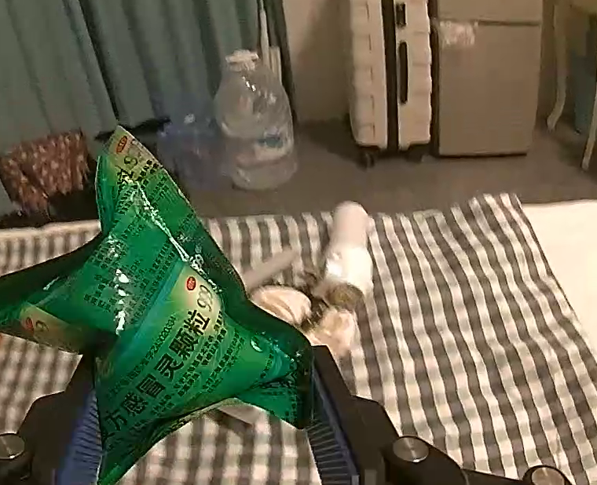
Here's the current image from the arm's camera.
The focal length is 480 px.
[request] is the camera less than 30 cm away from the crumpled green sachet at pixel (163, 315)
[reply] yes
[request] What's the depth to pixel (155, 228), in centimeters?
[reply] 10.9 cm
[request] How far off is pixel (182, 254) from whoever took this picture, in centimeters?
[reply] 11.1 cm
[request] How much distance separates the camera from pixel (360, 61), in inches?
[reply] 56.8 in
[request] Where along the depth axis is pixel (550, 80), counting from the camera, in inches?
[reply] 68.1 in
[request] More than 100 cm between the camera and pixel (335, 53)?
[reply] yes
